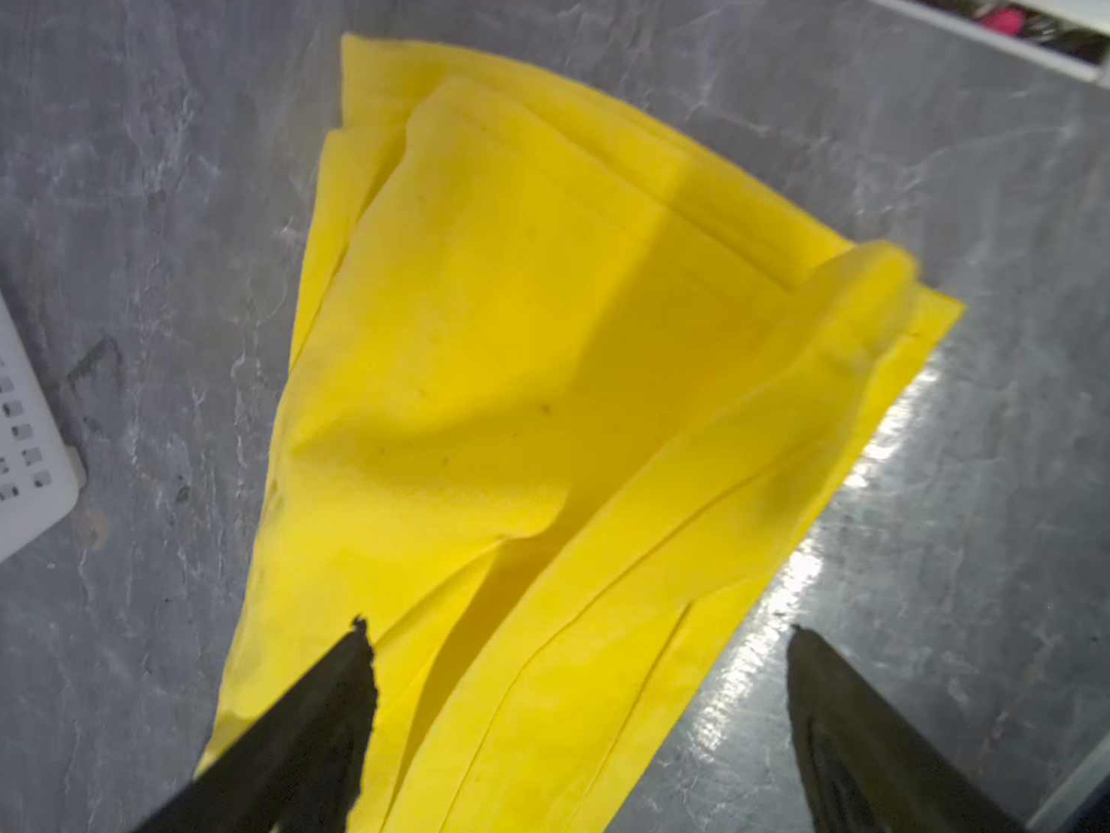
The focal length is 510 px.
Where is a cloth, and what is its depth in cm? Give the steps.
Position in the image: (603, 362)
Opposite edges: (277, 417), (810, 520)
Size in the image = sqrt((810 - 277)**2 + (520 - 417)**2) = 543 px
Actual size ~ 19.0 cm
Distance from the camera = focal length * actual size / size in the image = 510 * 19.0 / 543 = 17.8 cm
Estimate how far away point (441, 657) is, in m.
0.21
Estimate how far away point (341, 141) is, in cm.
18.3
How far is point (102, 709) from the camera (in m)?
0.29
